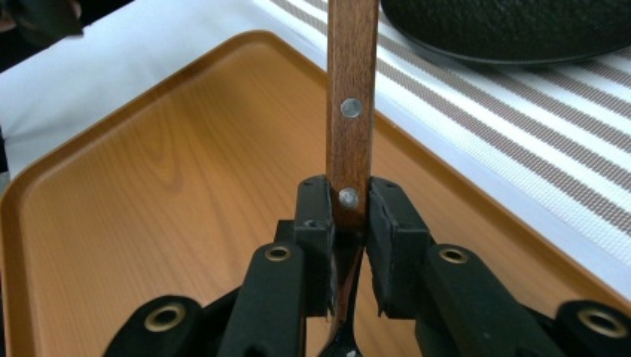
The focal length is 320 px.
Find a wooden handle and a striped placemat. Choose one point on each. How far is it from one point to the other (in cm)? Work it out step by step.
Wooden handle: at (360, 57), depth ≈ 8.1 cm
Striped placemat: at (527, 127), depth ≈ 20.6 cm
Gap in the image plane ≈ 12.5 cm
Depth gap = 20.6 - 8.1 = 12.5 cm
Straight-line distance = sqrt(gap in the image plane^2 + depth gap^2) = sqrt(12.5^2 + 12.5^2) = 17.7 cm
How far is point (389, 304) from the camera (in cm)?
7.5
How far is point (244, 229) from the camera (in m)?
0.207
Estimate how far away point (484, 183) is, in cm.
19.3
